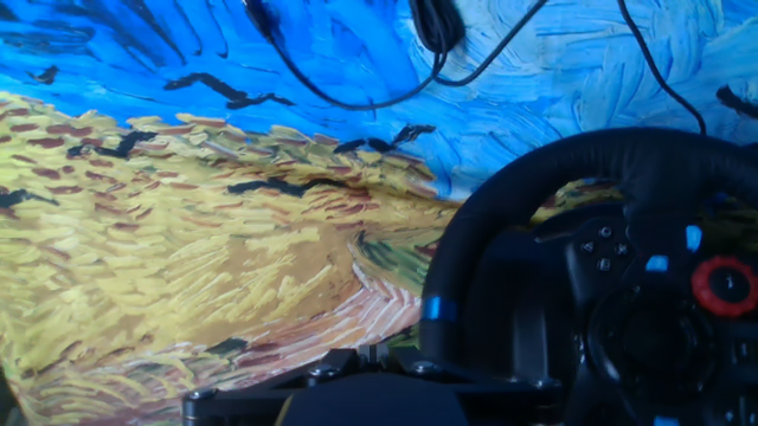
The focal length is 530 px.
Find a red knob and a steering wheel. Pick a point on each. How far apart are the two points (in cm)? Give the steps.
Red knob: at (725, 282), depth ≈ 31.1 cm
Steering wheel: at (590, 302), depth ≈ 32.4 cm
Offset across the image ≈ 7.4 cm
Depth offset = 32.4 - 31.1 = 1.3 cm
Straight-line distance = sqrt(offset across the image^2 + depth offset^2) = sqrt(7.4^2 + 1.3^2) = 7.5 cm
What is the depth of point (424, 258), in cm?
50.2
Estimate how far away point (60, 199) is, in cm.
55.9
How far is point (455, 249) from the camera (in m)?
0.349
